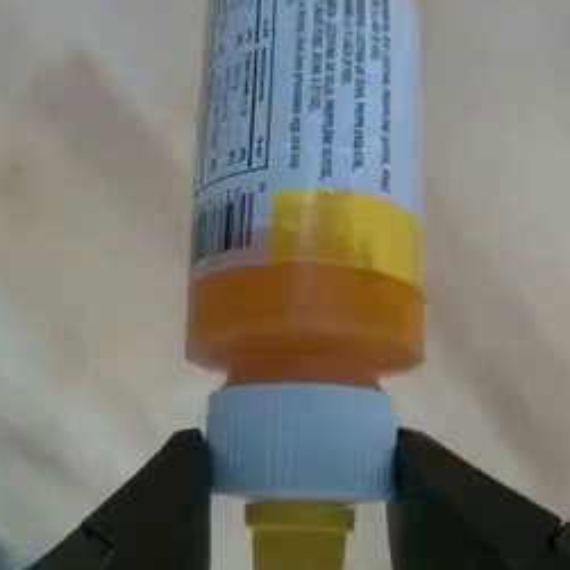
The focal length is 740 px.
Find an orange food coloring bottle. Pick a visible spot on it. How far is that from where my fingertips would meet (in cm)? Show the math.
Where the fingertips would meet: at (313, 476), depth ≈ 10.9 cm
Orange food coloring bottle: at (307, 123), depth ≈ 9.8 cm
Forward = object depth - fingertip depth = 9.8 - 10.9 = -1.1 cm
Right of the fingertips ≈ -0.2 cm
Down from the fingertips ≈ -4.9 cm
Straight-line distance = √(forward² + right² + down²) = √((-1.1)² + (-0.2)² + (-4.9)²) = 5.0 cm
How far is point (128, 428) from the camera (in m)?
0.308
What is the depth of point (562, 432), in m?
0.242
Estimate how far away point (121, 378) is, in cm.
28.5
